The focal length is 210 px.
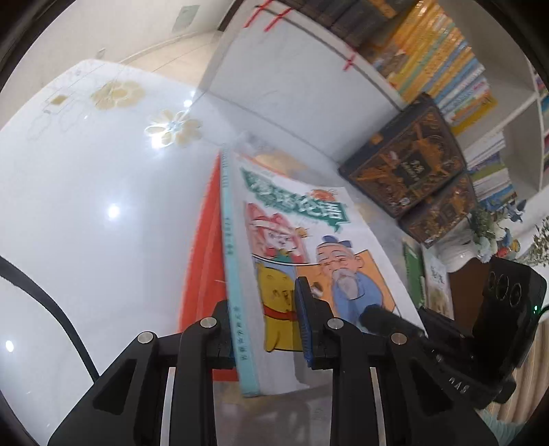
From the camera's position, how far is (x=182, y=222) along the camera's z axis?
0.175 m

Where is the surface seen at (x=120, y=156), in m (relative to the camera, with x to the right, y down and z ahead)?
(-0.153, -0.073, 0.165)

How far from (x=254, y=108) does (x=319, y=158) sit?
0.475 ft

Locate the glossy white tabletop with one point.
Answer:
(86,206)

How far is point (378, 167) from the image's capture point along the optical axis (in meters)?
0.343

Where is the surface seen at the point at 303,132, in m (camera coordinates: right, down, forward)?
(0.057, -0.171, 0.344)

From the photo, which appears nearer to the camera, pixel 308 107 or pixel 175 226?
pixel 175 226

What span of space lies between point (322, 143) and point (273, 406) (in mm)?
393

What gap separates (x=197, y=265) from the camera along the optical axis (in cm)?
14.4

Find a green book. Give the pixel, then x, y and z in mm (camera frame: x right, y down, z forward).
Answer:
(410, 271), at (295, 90, 373)

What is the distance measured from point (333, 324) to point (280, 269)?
2.44 inches

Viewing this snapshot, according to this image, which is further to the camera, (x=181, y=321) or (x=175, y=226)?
(x=175, y=226)

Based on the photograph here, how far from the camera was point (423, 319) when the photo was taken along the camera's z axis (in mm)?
143

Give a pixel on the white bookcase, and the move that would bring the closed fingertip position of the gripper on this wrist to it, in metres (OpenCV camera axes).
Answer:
[302,86], offset (0.047, -0.253, 0.138)

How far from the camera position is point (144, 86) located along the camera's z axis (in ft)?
0.720

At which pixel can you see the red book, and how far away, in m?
(202,261), 0.147 m

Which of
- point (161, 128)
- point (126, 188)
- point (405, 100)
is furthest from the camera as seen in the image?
point (405, 100)

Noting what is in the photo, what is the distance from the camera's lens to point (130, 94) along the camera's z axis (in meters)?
0.200

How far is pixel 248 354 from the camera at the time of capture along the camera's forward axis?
0.070 metres

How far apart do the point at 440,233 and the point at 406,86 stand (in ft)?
1.356

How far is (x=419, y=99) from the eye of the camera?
236 mm

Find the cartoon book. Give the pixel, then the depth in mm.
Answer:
[302, 261], 148 mm
